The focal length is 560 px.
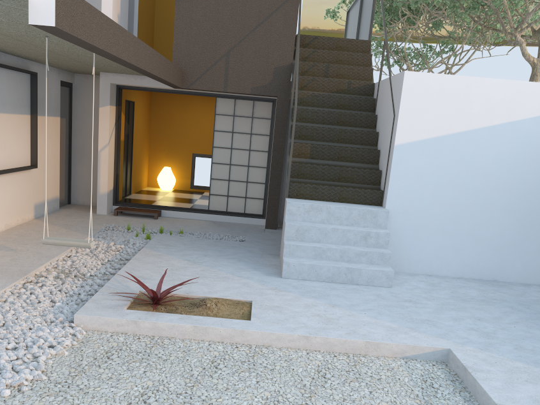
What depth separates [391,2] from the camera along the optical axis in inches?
585

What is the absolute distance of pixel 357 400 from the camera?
347 cm

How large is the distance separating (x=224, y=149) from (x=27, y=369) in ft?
20.7

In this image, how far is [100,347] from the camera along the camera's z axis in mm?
3900

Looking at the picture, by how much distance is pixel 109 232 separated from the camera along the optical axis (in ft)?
25.6

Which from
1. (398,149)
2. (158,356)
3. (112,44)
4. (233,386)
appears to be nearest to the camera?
(233,386)

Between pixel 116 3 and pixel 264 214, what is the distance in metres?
3.96

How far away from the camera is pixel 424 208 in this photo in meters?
6.54

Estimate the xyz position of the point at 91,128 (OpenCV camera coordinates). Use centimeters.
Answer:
(-303, -125, 962)

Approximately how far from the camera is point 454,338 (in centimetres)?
448

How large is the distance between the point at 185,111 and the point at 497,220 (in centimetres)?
722

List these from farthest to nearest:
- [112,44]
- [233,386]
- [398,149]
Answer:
[398,149] → [112,44] → [233,386]

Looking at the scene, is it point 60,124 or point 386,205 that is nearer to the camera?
point 386,205

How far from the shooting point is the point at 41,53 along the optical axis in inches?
259

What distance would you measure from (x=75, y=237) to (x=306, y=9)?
1538cm

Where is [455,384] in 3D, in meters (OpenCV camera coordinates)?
(1.29, 1.26, 3.86)

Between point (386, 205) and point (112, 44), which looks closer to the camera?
point (112, 44)

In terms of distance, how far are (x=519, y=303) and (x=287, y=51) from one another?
15.6 ft

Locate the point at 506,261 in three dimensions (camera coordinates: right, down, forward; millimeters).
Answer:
(2757, 696, 6627)

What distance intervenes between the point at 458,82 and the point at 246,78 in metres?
3.20

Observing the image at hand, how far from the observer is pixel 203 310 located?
4.57m

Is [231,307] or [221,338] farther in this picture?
[231,307]

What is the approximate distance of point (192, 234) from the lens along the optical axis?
322 inches
